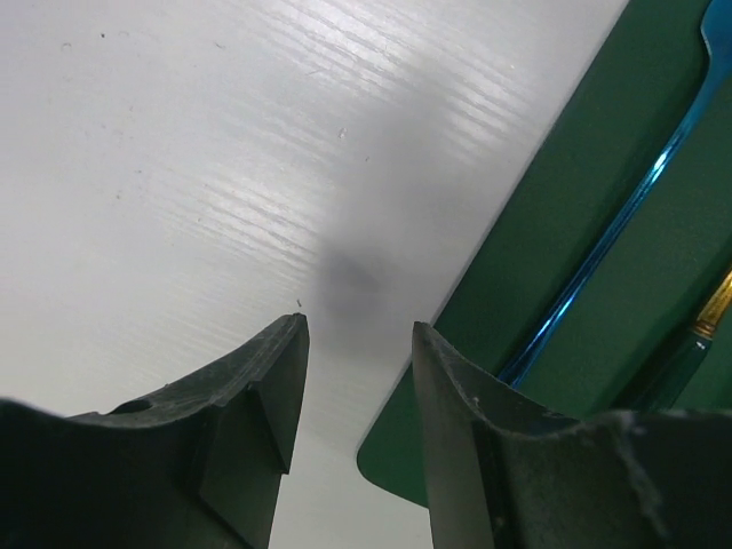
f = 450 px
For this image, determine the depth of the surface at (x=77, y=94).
Roughly 15.2 centimeters from the viewpoint.
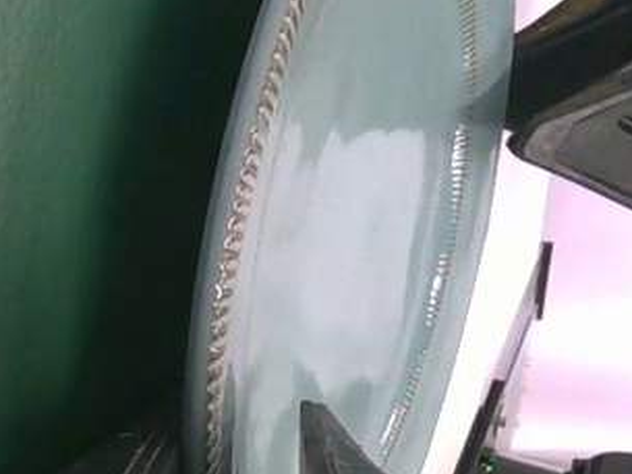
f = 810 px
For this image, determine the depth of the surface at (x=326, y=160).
Roughly 18.3 centimeters from the viewpoint.
